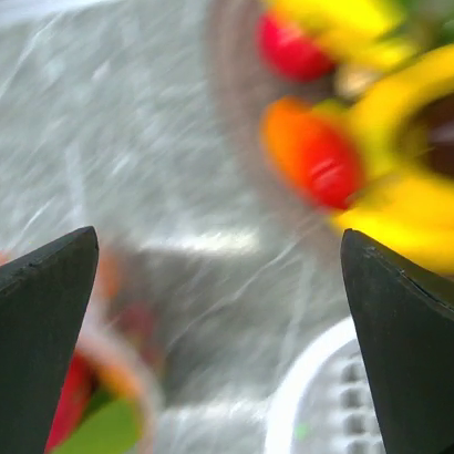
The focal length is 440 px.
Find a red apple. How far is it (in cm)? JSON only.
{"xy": [286, 49], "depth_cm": 35.5}
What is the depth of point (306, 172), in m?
0.297
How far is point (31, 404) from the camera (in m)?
0.103
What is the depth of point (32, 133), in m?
0.508
